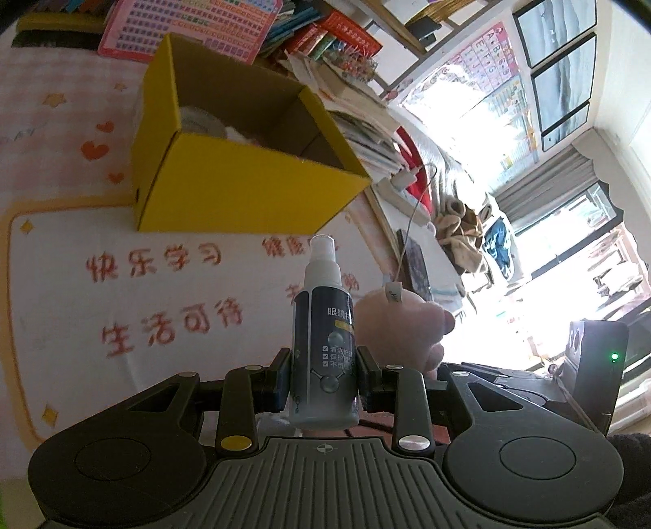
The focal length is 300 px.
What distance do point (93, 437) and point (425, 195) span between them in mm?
1361

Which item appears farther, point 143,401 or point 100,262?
point 100,262

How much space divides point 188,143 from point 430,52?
2.560 ft

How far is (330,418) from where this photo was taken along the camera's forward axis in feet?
0.375

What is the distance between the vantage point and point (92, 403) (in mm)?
153

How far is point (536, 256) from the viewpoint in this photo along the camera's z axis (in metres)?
3.232

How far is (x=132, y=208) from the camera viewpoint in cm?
24.6

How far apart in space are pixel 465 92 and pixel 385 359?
5.274 feet

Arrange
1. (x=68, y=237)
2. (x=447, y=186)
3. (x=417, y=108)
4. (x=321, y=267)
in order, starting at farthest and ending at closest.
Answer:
(x=447, y=186) → (x=417, y=108) → (x=68, y=237) → (x=321, y=267)

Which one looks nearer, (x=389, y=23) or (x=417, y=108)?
(x=389, y=23)

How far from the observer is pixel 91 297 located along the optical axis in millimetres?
186

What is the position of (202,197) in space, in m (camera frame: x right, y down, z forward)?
(-0.109, -0.074, 0.243)

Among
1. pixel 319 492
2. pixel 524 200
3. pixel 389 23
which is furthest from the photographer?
pixel 524 200

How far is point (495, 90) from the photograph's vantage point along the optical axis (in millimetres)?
1271

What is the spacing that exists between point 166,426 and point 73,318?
185mm

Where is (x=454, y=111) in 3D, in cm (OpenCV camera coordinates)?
(69.4, -92.3, 136.4)

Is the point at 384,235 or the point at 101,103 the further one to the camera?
the point at 384,235

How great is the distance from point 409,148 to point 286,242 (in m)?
0.923

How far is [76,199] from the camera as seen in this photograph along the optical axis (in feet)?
0.669

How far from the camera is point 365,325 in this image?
21.0 centimetres

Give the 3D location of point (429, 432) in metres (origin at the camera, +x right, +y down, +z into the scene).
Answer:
(0.025, 0.036, 0.064)

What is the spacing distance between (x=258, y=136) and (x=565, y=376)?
1.675ft

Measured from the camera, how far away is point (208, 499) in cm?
4.2
